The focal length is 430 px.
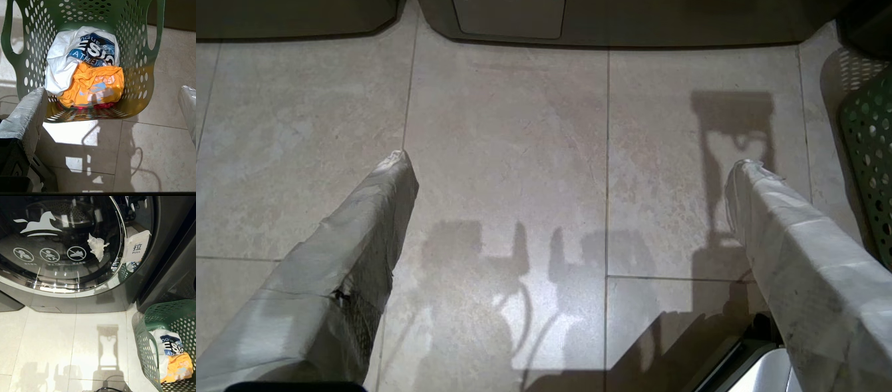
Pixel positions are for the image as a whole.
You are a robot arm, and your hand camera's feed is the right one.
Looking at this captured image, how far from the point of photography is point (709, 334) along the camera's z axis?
647mm

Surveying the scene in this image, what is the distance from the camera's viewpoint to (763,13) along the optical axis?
643 millimetres

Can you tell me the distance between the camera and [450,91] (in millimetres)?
708

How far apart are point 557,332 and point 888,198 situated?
0.518m

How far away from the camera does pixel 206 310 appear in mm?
621

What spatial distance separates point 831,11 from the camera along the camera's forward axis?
651 millimetres

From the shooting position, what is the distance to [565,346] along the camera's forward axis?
2.081 ft

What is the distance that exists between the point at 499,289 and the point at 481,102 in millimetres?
305

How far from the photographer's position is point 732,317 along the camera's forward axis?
65.4 cm

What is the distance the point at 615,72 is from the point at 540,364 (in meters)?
0.486

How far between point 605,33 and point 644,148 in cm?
19.3

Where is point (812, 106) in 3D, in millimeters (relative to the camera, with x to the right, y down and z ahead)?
(453, -152, 725)

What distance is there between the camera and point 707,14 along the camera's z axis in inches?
25.13

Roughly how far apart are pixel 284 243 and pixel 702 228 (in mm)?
647

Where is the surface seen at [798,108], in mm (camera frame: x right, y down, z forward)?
(426, -148, 724)

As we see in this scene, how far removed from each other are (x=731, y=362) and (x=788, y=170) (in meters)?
0.410

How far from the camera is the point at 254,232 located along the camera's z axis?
0.642 metres

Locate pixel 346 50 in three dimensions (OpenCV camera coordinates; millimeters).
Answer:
(-333, -245, 711)
